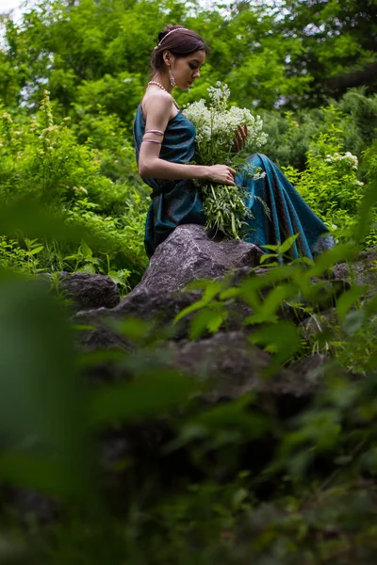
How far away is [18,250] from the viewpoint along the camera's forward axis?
16.3ft

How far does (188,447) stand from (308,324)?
4.29ft

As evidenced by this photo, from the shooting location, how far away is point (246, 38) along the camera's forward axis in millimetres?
12156

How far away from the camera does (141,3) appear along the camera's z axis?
11867 mm

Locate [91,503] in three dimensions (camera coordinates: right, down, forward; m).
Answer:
(-0.07, 0.15, 0.50)

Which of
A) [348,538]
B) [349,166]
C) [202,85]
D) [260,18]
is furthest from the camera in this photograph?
[260,18]

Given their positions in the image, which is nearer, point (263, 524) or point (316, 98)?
point (263, 524)

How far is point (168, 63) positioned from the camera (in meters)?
4.27

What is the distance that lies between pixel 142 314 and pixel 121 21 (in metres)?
10.4

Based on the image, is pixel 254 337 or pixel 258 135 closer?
pixel 254 337

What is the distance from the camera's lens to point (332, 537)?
3.59ft

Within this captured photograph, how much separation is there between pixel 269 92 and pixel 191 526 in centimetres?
1082

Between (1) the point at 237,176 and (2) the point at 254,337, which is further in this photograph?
(1) the point at 237,176

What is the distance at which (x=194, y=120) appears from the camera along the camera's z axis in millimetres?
4250

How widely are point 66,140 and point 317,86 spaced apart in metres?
7.36

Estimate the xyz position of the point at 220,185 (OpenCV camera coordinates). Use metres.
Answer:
(0.18, -0.55, 4.15)

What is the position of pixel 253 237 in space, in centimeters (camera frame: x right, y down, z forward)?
(37, -26, 423)

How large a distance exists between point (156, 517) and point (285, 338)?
0.36 meters

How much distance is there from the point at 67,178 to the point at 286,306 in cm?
399

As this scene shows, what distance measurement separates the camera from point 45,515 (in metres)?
1.04

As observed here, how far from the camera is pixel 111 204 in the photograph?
723cm

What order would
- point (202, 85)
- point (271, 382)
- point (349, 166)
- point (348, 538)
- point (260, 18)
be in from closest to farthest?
point (348, 538)
point (271, 382)
point (349, 166)
point (202, 85)
point (260, 18)

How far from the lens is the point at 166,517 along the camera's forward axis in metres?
1.13
